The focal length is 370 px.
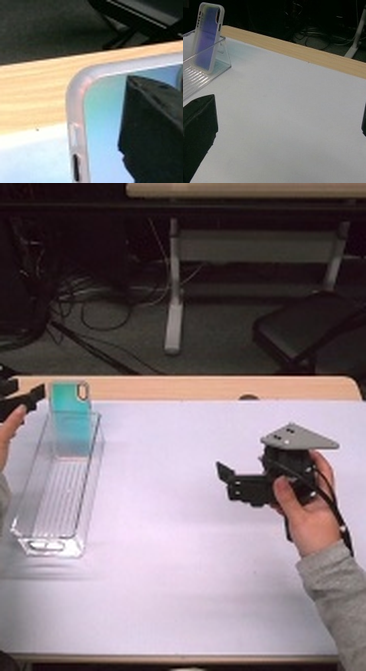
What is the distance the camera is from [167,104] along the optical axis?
0.323 ft

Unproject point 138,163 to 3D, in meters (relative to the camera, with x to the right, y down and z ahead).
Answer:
(0.012, 0.020, 0.107)

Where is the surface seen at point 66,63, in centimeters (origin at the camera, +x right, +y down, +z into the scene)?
(-2.7, -2.9, 37.5)

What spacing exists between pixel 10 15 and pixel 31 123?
52.95 inches

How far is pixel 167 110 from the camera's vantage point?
95 millimetres

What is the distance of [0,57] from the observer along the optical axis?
134.2cm

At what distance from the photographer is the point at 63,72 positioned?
1.187 feet

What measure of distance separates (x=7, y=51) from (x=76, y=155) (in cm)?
130.1

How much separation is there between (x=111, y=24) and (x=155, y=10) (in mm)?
755

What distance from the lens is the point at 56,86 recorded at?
1.128 ft

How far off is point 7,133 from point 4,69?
80 mm

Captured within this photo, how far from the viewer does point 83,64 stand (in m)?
0.38

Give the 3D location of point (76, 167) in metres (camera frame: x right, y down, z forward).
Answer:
(-0.006, 0.028, 0.137)

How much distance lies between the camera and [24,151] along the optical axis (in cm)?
25.4

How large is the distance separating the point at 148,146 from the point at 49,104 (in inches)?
9.00

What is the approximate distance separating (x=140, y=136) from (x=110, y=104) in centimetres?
3.5

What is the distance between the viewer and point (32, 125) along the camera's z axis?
0.986 feet

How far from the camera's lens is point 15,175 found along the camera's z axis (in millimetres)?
238
